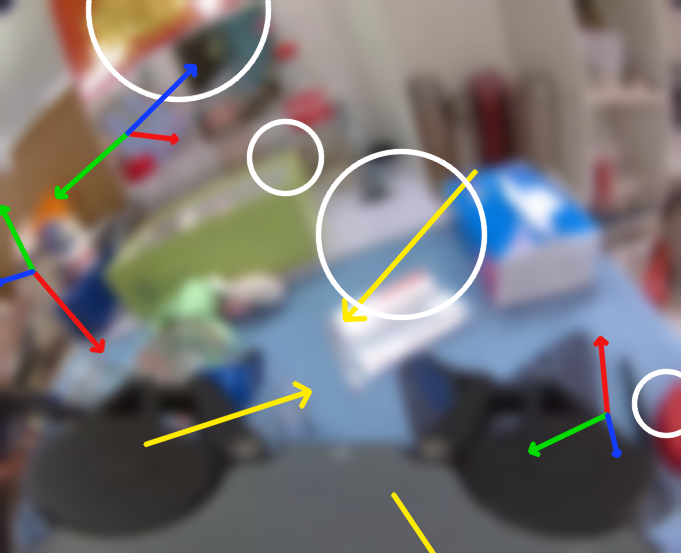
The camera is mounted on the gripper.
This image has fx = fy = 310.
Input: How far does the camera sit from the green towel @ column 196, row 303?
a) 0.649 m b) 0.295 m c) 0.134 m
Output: b)
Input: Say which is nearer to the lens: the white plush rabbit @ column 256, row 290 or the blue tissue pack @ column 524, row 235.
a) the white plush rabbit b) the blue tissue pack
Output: b)
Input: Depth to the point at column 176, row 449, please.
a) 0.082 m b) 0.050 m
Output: b)
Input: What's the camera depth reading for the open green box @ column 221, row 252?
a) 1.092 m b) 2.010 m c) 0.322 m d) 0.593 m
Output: c)
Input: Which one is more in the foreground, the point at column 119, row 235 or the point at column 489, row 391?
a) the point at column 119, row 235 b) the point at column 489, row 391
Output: b)
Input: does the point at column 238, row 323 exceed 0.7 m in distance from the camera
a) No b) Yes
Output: a)
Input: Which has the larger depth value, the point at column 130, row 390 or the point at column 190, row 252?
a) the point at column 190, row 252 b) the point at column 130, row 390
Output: a)
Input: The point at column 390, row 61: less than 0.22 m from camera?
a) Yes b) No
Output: b)
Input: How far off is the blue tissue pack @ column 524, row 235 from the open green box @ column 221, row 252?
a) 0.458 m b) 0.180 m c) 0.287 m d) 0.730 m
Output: c)
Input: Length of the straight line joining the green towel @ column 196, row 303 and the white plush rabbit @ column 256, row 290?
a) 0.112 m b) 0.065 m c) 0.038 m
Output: b)
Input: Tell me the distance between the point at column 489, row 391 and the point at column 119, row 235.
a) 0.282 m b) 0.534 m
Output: b)
